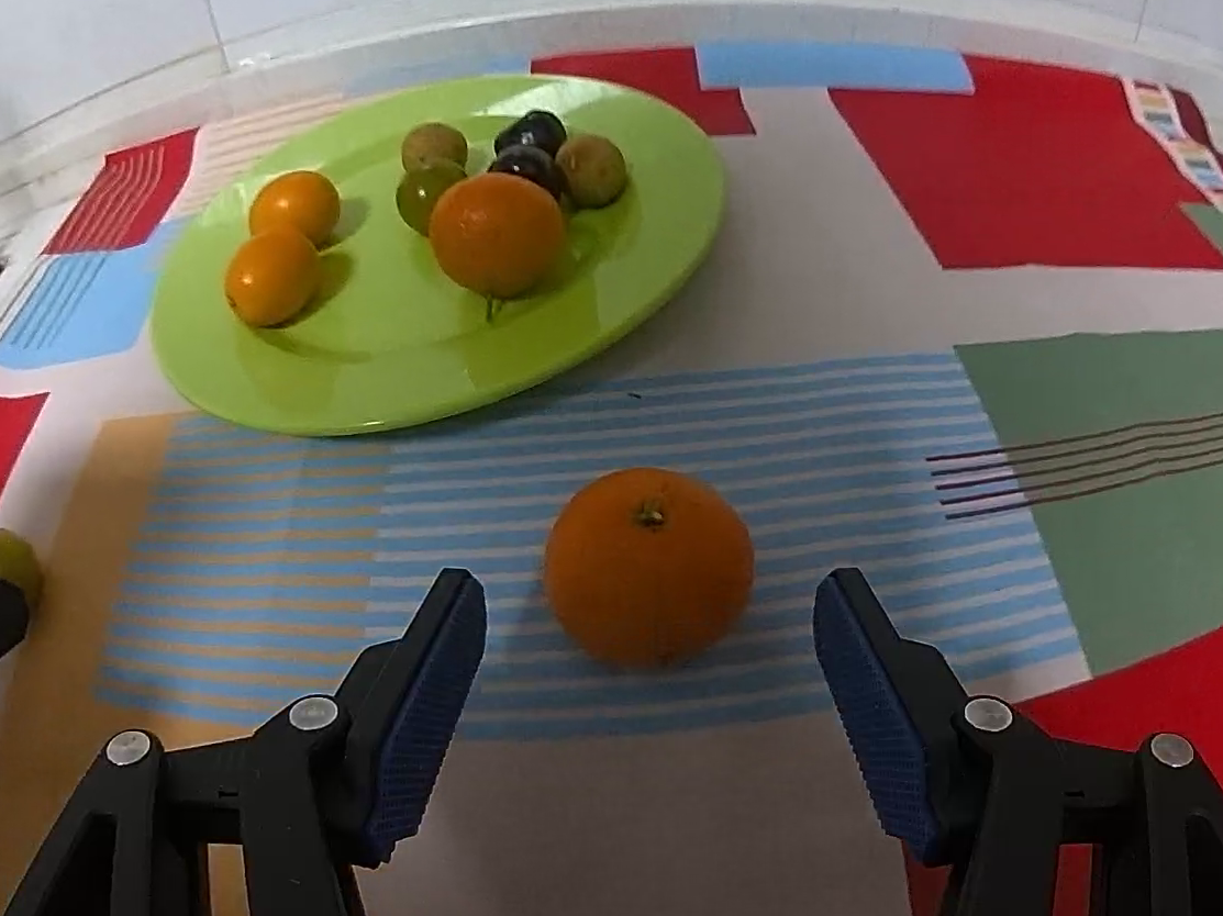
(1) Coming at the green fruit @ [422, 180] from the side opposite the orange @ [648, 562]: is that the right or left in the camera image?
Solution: Left.
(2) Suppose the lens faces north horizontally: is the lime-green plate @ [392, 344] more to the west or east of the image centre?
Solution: West.
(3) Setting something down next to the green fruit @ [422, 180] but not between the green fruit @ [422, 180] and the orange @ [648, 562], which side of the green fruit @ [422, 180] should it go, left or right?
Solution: Left.
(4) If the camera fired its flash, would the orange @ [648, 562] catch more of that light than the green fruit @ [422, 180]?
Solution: Yes.
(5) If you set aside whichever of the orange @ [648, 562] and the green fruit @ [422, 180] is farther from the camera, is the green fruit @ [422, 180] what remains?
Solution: No.
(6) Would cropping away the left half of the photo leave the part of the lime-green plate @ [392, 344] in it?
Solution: No.
